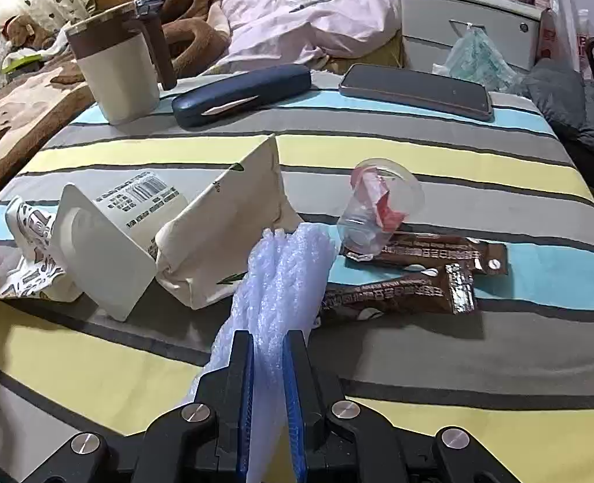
Q: Camera-to-pixel [380, 2] range (cm)?
A: ~82.9 cm
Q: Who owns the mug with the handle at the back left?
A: Can't tell from the photo
Q: How far from the camera would you say pixel [200, 106] is (cm)?
A: ~31.4 cm
Q: Farther one, the spot at pixel [225, 229] or the dark tablet at pixel [415, 90]?
A: the dark tablet
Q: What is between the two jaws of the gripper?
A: A pale lavender foam net
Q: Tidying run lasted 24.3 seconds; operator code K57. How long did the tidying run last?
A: The tidying run lasted 24.3 seconds.
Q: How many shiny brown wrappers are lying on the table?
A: Two
